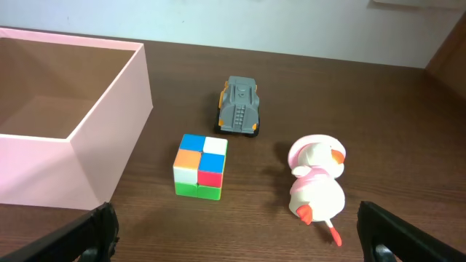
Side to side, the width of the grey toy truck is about 53 millimetres.
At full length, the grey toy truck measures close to 83 millimetres.
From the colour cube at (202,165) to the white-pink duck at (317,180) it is 118 millimetres.
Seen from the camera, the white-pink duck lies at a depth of 240 millimetres.
